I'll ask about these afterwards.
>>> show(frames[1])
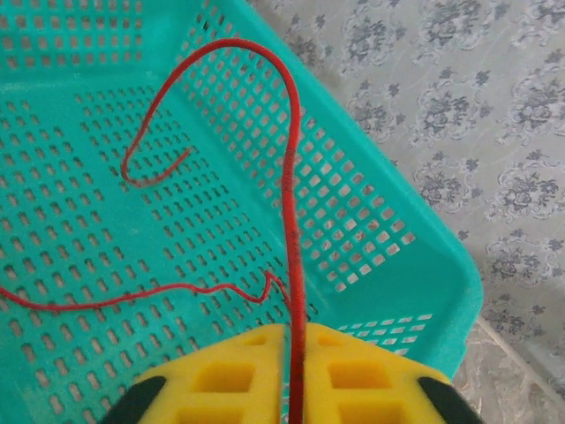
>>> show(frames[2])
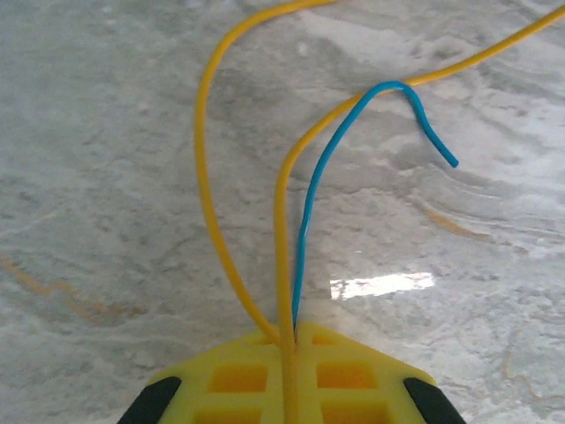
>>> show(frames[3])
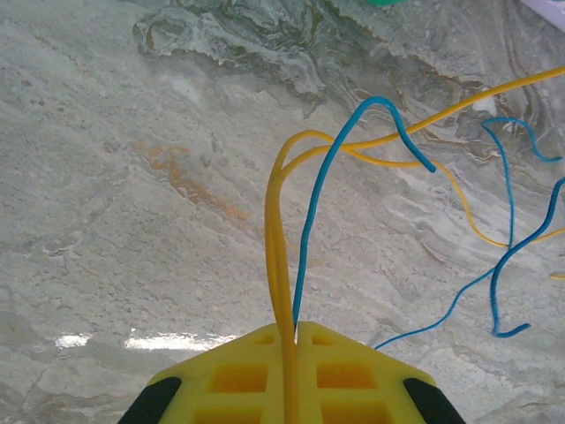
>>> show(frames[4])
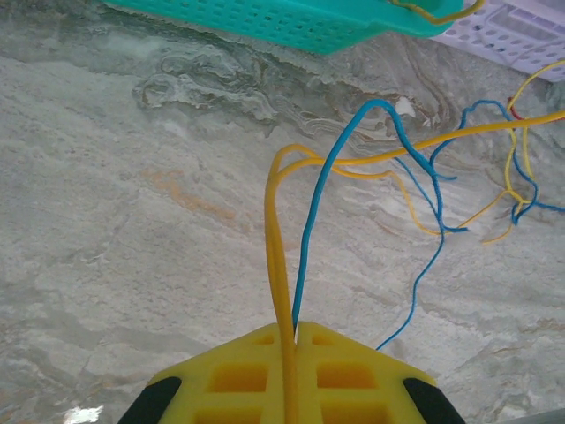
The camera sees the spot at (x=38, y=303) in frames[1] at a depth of 18.9 cm.
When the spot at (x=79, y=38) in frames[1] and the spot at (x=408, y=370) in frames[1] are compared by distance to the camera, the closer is the spot at (x=408, y=370) in frames[1].
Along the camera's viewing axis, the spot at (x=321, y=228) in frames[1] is 26.7 cm out.
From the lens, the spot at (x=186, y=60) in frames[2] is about 7.4 cm away.
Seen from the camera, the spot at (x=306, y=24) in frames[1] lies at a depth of 40.5 cm.
